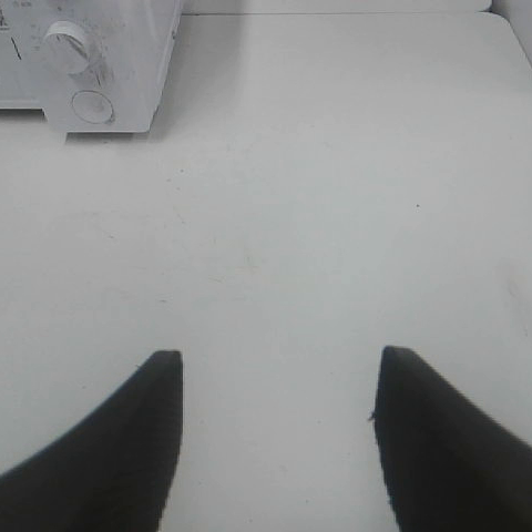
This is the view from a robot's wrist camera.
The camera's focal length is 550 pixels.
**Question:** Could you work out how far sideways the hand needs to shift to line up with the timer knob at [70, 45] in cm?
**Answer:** left 15.4 centimetres

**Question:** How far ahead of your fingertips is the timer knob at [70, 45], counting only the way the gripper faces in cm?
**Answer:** 36.1 centimetres

